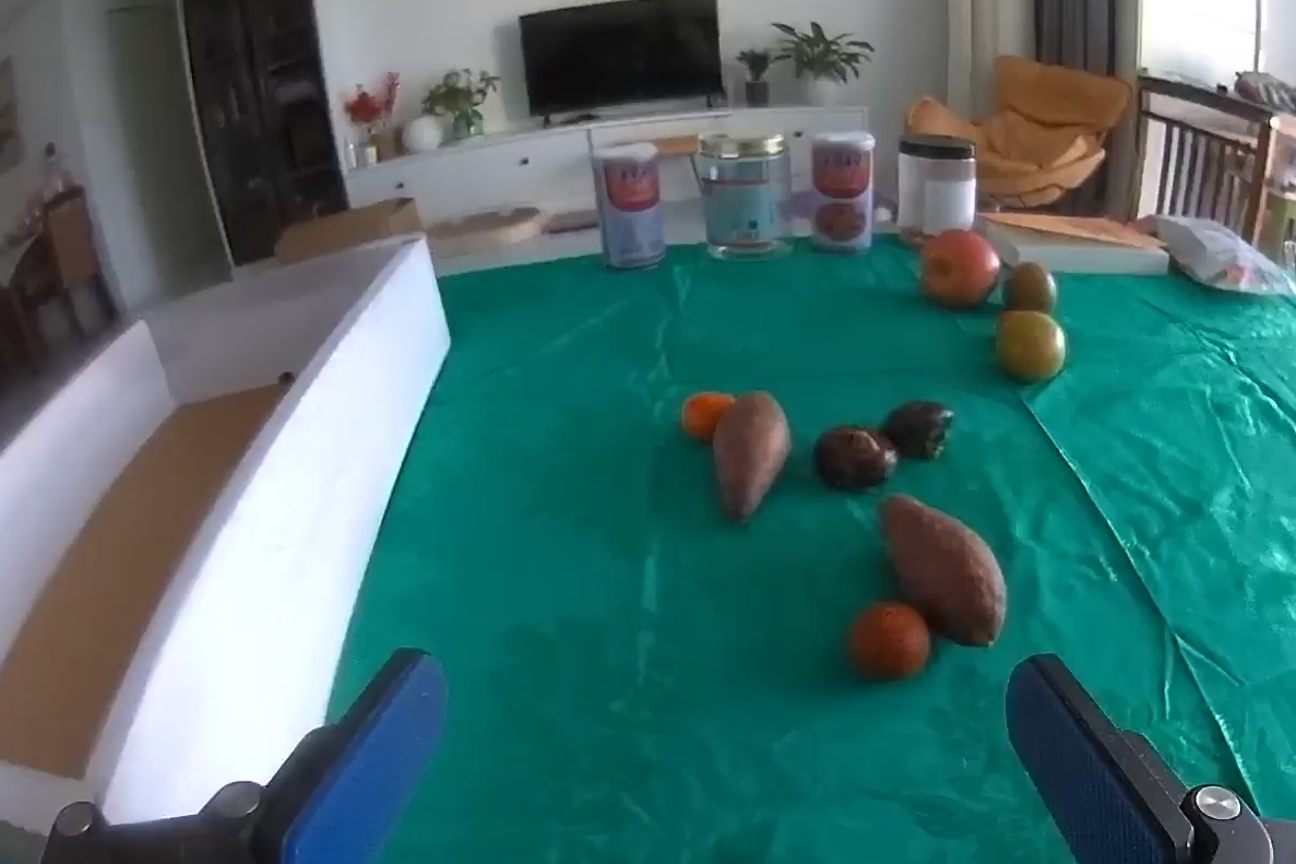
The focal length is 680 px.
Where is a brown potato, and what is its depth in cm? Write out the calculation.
Pixel: (947, 570)
Endpoints: (907, 600), (977, 535)
Span in pixels = √((977 - 907)² + (600 - 535)²) = 96 px
Actual span ≈ 3.9 cm
Depth = focal length × actual span / span in pixels = 680 × 3.9 / 96 = 27.6 cm
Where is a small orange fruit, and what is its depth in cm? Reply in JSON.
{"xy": [886, 639], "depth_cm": 24.5}
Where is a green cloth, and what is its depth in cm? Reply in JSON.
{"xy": [667, 802], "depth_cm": 21.7}
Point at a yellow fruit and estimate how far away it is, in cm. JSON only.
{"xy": [1032, 343], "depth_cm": 42.1}
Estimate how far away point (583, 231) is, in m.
2.58
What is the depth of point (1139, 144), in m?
2.03
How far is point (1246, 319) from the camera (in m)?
0.53
